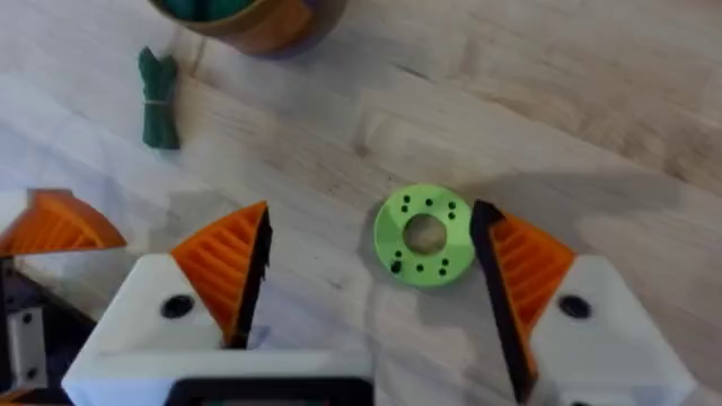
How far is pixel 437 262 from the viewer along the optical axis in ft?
1.132

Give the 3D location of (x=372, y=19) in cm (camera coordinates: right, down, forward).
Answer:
(0.6, -16.4, 38.0)

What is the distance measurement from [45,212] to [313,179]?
0.669 ft

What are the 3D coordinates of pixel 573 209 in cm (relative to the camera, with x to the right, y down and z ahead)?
(17.1, 1.0, 33.9)

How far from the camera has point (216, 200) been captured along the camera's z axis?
0.415 meters

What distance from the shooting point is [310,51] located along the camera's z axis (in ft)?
1.292

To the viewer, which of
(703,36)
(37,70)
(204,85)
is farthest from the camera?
(37,70)

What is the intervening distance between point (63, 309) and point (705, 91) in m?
0.638

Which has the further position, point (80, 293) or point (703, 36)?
point (80, 293)

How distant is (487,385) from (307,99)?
304 mm

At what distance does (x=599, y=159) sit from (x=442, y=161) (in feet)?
0.412

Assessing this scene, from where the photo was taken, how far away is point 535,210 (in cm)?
34.6

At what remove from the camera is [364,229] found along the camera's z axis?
380 millimetres

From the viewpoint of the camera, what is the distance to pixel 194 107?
16.59 inches

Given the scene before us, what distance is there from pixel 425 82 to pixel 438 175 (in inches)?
3.29

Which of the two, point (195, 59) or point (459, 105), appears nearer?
point (459, 105)

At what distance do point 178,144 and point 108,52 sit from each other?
138 mm

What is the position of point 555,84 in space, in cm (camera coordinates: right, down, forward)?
(15.8, -9.4, 34.3)

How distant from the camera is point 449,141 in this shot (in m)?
0.363

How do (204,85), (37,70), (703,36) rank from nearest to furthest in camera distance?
1. (703,36)
2. (204,85)
3. (37,70)

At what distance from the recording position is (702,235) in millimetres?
318

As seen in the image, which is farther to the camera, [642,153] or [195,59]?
[195,59]

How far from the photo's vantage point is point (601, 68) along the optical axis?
0.336 metres
